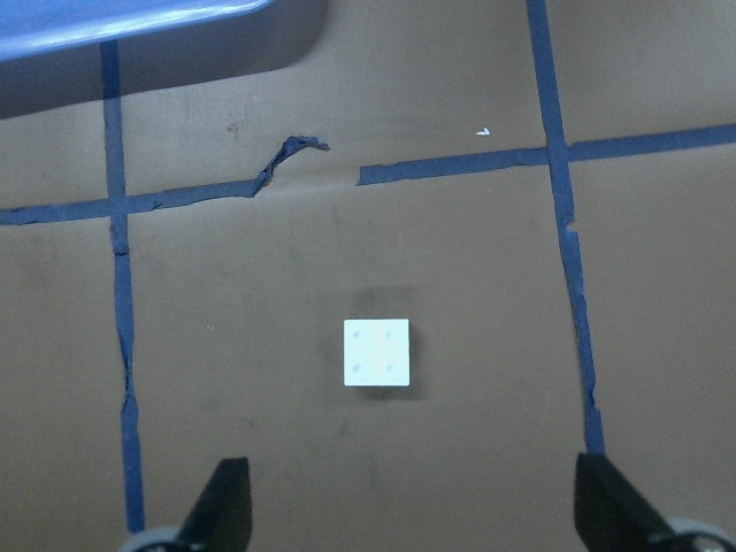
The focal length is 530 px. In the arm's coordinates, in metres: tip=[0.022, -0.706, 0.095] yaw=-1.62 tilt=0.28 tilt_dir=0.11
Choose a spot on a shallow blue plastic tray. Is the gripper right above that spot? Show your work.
Shallow blue plastic tray: at (35, 20)
Where the gripper would land: (405, 426)
Offset right in the picture ≈ -0.208 m
Offset up in the picture ≈ 0.233 m
Picture right, in the arm's axes = (cos(yaw), sin(yaw)) = (cos(-1.62), sin(-1.62)) = (-0.049, -0.999)
Picture up, in the arm's axes = (-sin(yaw), cos(yaw)) = (0.999, -0.049)
Move = offset right × picture right + offset up × picture up = -0.208 × (-0.049, -0.999) + 0.233 × (0.999, -0.049) = (0.243, 0.196) m
Target = tip + move = (0.022, -0.706) + (0.243, 0.196) = (0.265, -0.510) m
Length of the move = √(0.243² + 0.196²) = 0.312 m
Lined up (within 0.02 m)? 0.312 ≥ 0.02, so no
